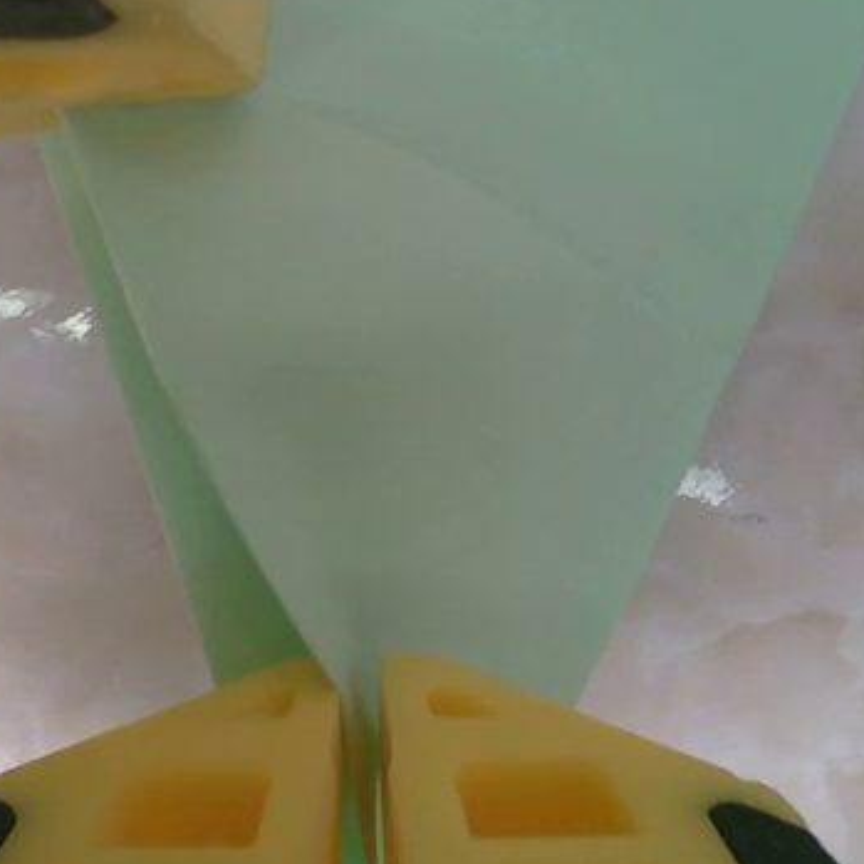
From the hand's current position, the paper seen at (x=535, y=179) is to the right.
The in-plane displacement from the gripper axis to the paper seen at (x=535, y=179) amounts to 2.1 cm right and 3.6 cm up.
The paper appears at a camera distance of 12.2 cm.
